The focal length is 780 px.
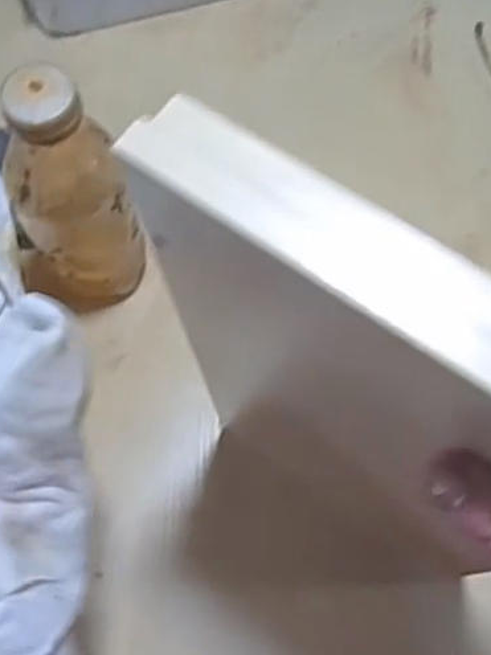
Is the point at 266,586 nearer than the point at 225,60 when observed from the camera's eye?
Yes

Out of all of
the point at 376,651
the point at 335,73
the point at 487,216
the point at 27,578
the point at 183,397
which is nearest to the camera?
the point at 27,578

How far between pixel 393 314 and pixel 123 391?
0.380 metres

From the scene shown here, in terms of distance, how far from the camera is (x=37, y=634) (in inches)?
12.28

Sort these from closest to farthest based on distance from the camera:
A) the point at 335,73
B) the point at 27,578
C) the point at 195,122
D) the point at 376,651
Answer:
the point at 195,122 < the point at 27,578 < the point at 376,651 < the point at 335,73

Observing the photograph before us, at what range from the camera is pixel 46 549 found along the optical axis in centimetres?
32.9

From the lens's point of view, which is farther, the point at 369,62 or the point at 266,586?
the point at 369,62

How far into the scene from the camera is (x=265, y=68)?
663 mm

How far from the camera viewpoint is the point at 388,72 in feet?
2.166

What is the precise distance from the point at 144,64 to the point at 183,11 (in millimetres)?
72

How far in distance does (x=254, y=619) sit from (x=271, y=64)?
0.442 meters

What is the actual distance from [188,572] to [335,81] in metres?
0.413

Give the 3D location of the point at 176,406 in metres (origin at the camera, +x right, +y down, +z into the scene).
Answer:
(-0.047, 0.054, 0.537)

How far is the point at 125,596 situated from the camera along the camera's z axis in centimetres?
49.2

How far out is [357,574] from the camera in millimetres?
493

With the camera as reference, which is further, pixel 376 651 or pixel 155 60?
pixel 155 60

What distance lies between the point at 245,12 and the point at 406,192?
225 mm

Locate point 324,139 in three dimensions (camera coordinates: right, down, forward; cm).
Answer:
(6.4, -15.3, 63.5)

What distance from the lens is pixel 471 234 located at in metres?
0.596

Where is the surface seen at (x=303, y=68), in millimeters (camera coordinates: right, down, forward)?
(50, -222, 665)

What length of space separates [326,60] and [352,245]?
0.520 meters

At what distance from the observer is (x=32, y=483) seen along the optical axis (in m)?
0.320

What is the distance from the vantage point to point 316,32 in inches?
26.67
